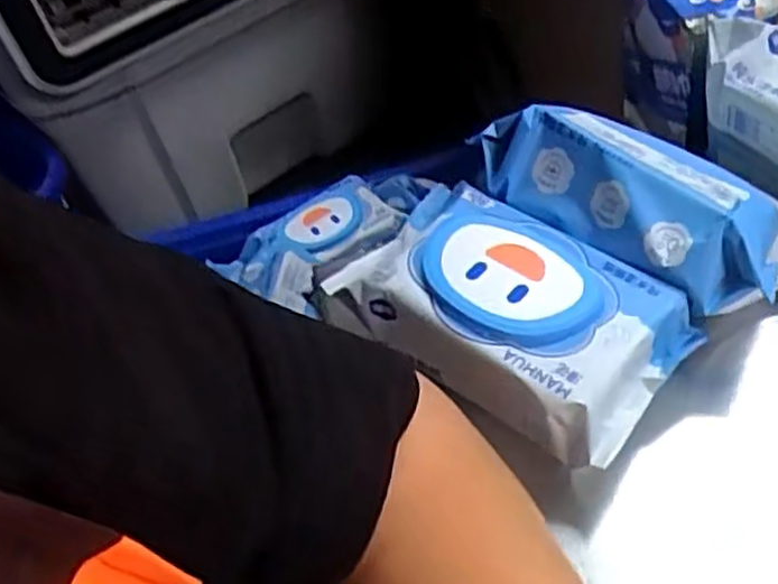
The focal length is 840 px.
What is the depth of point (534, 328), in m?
0.448
